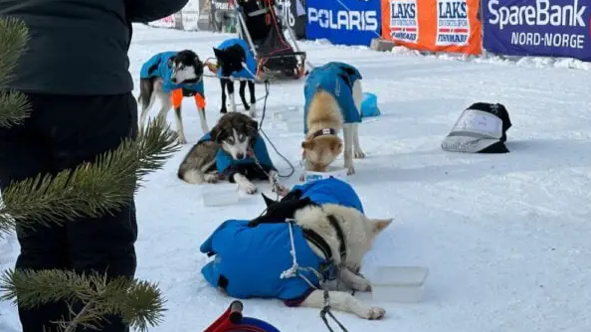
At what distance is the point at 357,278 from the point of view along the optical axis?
357 cm

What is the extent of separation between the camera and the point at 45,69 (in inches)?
73.0

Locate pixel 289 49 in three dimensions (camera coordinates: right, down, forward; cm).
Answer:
(-9, -162, 1098)

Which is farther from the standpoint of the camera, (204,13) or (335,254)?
(204,13)

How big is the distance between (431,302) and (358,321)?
398 millimetres

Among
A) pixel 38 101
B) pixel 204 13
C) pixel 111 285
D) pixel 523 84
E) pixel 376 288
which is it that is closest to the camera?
pixel 111 285

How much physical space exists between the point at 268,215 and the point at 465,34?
950 cm

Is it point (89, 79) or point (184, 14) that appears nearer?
point (89, 79)

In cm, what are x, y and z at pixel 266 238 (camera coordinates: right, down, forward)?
(-13, 31, 348)

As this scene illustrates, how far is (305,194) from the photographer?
164 inches

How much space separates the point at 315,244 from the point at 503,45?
9.23 m

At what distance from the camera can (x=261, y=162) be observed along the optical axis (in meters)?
5.75

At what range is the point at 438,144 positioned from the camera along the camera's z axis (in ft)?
22.1

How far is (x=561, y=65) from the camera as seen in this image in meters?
10.7

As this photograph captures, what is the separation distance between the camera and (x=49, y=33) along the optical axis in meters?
1.86

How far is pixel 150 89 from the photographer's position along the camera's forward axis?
745 cm

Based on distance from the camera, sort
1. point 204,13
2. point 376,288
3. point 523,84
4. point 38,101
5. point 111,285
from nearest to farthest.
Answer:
point 111,285 < point 38,101 < point 376,288 < point 523,84 < point 204,13

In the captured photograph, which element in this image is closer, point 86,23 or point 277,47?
point 86,23

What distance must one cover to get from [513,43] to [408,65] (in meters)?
1.61

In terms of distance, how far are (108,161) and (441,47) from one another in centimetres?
1241

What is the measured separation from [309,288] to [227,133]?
93.6 inches

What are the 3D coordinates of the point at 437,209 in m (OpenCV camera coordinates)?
(0.88, 0.27, 4.91)

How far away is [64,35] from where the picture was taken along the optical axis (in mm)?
1874
